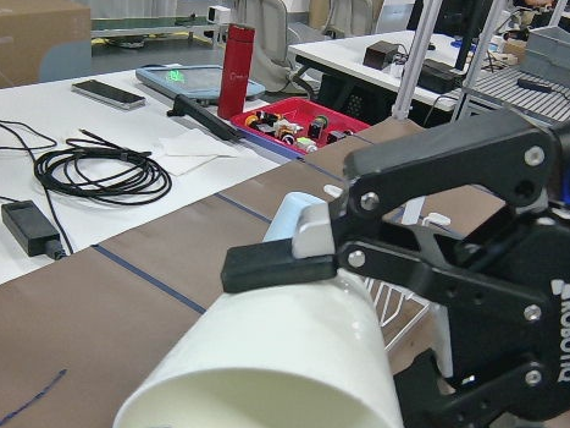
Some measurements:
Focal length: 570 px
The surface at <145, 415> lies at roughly 18.0 centimetres from the camera.
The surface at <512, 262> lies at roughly 17.9 centimetres from the camera.
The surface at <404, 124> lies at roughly 141.3 centimetres from the camera.
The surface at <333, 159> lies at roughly 113.4 centimetres from the camera.
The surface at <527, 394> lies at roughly 19.0 centimetres from the camera.
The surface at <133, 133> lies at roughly 123.2 centimetres from the camera.
